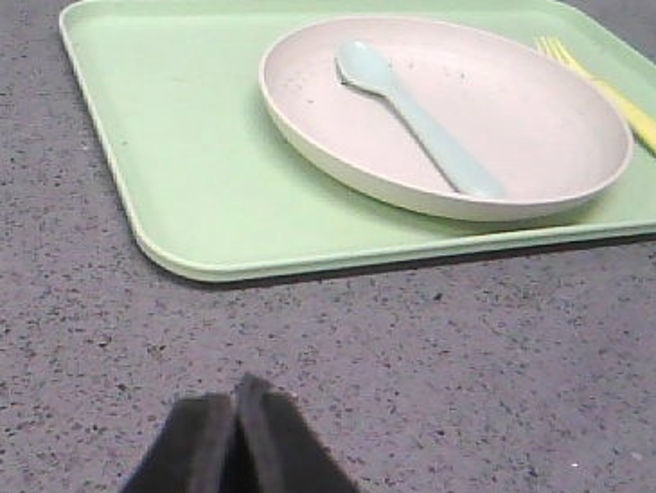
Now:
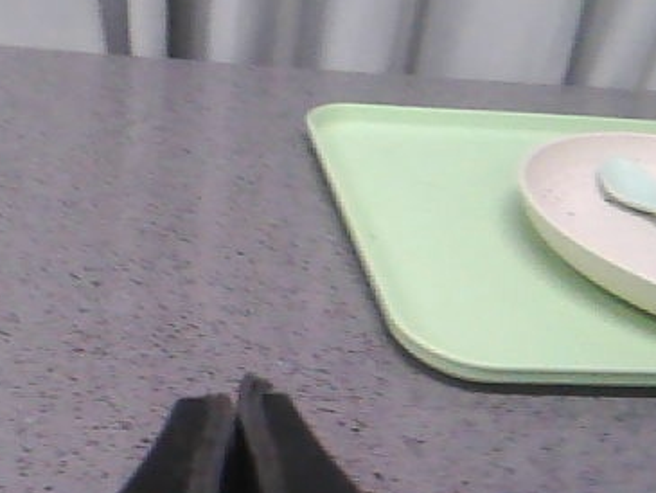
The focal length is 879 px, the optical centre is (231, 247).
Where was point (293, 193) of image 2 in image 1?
[45, 102]
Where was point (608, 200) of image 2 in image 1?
[344, 84]
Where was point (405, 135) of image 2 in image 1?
[159, 28]
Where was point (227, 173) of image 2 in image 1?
out of view
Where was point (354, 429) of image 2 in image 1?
[102, 344]
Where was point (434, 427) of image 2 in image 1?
[174, 332]
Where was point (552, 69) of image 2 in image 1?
out of view
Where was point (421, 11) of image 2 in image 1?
out of view
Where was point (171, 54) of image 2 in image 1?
out of view
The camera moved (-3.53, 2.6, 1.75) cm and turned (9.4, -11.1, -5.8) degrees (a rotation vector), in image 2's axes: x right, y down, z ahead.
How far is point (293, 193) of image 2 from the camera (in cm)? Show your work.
Match in image 1: (45, 102)
Lens distortion: small
Without the rotation = (45, 102) rotated by (-9.4, 11.1, 5.8) degrees = (227, 240)
Parallax in x = 227 − 293 = -66 px
Pixels from centre = 227 − 231 = -4 px
Depth = (focal length × move right − pixels from centre × move ahead) / parallax = (879 × (-3.53) − (-4) × 1.75) / (-66) = (-3102.87 − (-7)) / (-66) = -3095.87 / (-66) = 46.9 cm
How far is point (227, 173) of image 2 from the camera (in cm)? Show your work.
Match in image 1: out of view, so can't triangulate
Estimated depth ≈ 48.8 cm
